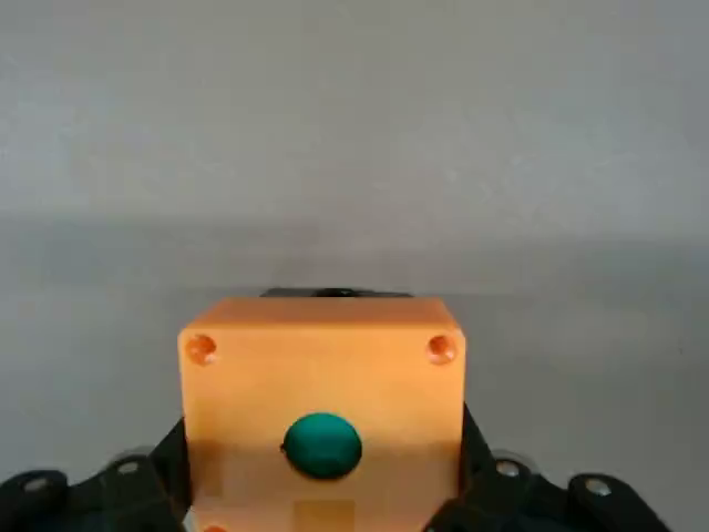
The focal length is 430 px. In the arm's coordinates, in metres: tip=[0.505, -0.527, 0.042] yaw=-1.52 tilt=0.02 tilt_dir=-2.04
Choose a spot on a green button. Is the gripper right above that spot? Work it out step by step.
Green button: pixel (321, 446)
Where the gripper would land: (333, 411)
Offset right in the picture ~ -0.002 m
Offset up in the picture ~ 0.007 m (measured parallel to the ground, though from here the point appears below the landing spot)
Picture right, in the arm's axes = (cos(yaw), sin(yaw)) = (cos(-1.52), sin(-1.52)) = (0.051, -0.999)
Picture up, in the arm's axes = (-sin(yaw), cos(yaw)) = (0.999, 0.051)
Move = offset right * picture right + offset up * picture up = -0.002 * (0.051, -0.999) + 0.007 * (0.999, 0.051) = (0.007, 0.002) m
Goal = tip + move = (0.505, -0.527) + (0.007, 0.002) = (0.512, -0.525) m
Distance to move = sqrt(0.007**2 + 0.002**2) = 0.007 m
Lined up (within 0.02 m)? 0.007 < 0.02, so yes
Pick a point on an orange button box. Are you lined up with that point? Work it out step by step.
Orange button box: pixel (321, 403)
Where the gripper would land: (333, 411)
Offset right in the picture ~ -0.001 m
Offset up in the picture ~ 0.020 m
Picture right, in the arm's axes = (cos(yaw), sin(yaw)) = (cos(-1.52), sin(-1.52)) = (0.051, -0.999)
Picture up, in the arm's axes = (-sin(yaw), cos(yaw)) = (0.999, 0.051)
Move = offset right * picture right + offset up * picture up = -0.001 * (0.051, -0.999) + 0.020 * (0.999, 0.051) = (0.020, 0.002) m
Goal = tip + move = (0.505, -0.527) + (0.020, 0.002) = (0.525, -0.525) m
Distance to move = sqrt(0.020**2 + 0.002**2) = 0.02010 m
Lined up (within 0.02 m)? 0.02010 >= 0.02, so no
